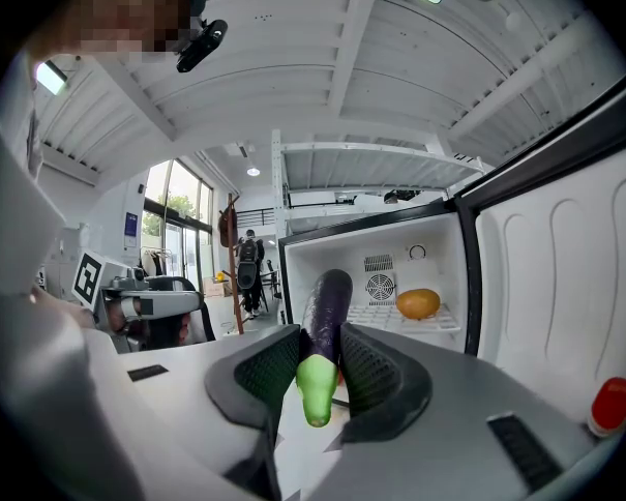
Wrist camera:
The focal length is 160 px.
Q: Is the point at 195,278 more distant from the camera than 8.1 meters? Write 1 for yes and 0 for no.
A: 0
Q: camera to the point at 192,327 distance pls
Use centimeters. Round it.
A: Looks like 75 centimeters.
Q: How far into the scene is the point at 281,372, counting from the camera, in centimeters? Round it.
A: About 8 centimeters.
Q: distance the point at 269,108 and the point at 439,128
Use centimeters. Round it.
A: Roughly 224 centimeters.
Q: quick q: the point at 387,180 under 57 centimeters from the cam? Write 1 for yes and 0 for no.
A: 0
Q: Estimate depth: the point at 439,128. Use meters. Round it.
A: Roughly 1.46 meters from the viewpoint.
